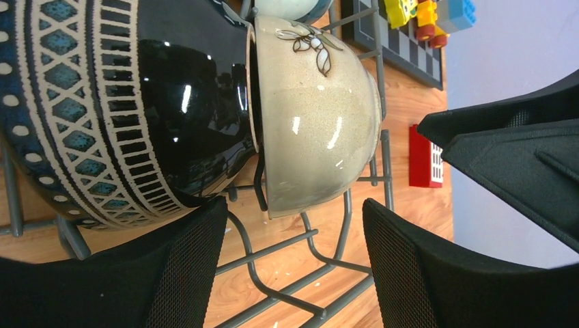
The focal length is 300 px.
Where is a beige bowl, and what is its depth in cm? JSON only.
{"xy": [318, 90], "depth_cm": 12.5}
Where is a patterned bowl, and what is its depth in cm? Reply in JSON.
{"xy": [125, 126], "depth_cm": 8.0}
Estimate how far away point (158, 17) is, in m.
0.082
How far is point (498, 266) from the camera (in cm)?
6.6
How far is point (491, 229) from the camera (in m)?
0.640
